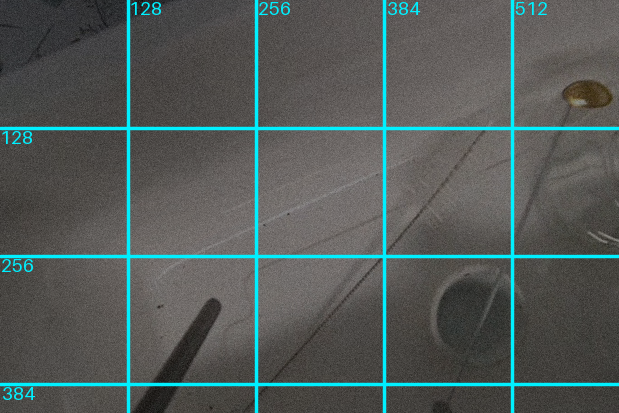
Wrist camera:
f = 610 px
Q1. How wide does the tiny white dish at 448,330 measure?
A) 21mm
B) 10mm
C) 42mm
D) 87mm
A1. C

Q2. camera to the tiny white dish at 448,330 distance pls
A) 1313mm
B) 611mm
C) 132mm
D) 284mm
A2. D

